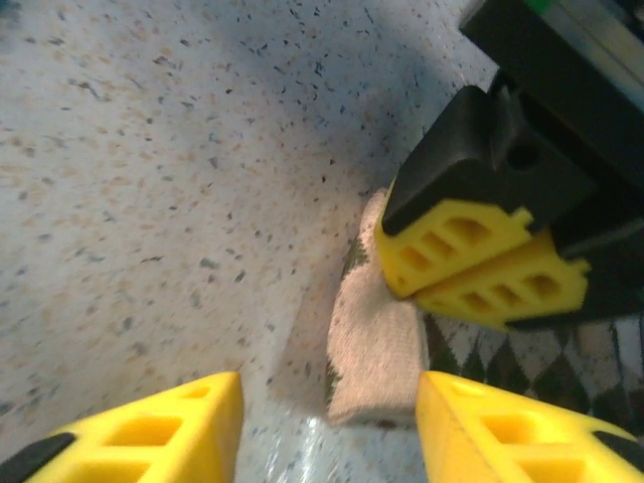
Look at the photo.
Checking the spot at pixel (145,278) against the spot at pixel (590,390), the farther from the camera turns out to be the spot at pixel (590,390).
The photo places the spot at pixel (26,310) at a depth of 0.093 m.
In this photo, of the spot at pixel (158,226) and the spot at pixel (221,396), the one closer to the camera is the spot at pixel (221,396).
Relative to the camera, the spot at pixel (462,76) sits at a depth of 0.198 m.
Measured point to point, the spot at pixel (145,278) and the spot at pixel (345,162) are 0.082 m apart.
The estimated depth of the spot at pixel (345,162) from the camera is 0.151 m.
